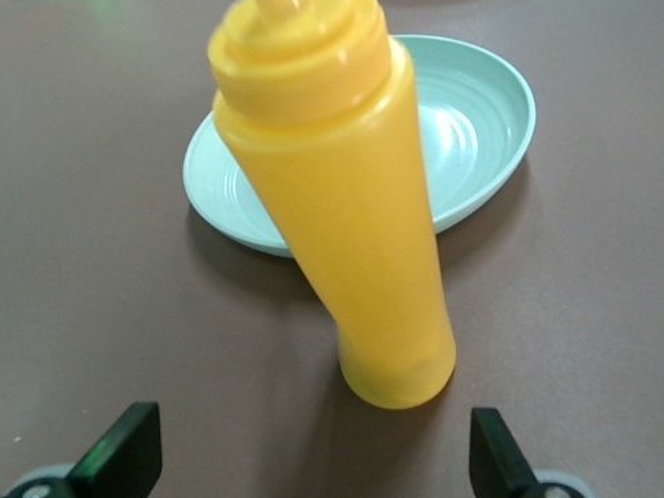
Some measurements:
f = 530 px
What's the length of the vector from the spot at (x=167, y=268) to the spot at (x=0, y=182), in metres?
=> 0.195 metres
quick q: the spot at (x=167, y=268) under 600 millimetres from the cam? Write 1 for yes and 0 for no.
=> 1
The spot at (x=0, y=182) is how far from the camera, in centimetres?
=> 39.3 centimetres
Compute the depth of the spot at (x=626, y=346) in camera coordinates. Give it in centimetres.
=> 19.9 centimetres
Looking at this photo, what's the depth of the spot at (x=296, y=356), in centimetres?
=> 23.2 centimetres
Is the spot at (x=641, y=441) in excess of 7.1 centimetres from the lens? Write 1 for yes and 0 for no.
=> 1
